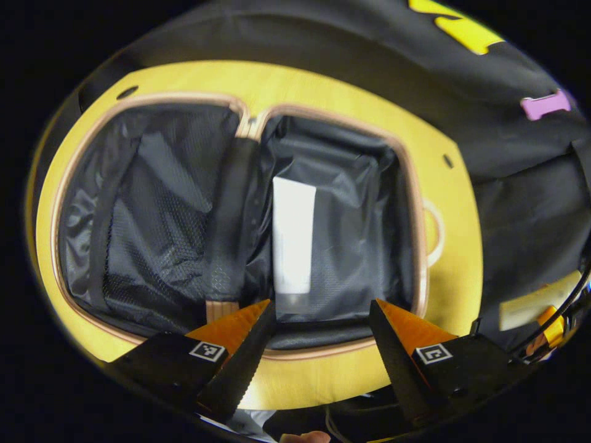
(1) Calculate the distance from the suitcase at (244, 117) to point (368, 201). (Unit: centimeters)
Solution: 20.8 cm
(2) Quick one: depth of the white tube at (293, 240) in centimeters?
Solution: 22.2 cm
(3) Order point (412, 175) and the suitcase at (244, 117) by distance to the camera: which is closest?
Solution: the suitcase at (244, 117)
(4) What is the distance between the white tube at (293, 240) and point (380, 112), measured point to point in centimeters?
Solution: 38.4 cm
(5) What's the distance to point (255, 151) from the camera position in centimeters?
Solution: 17.5 cm
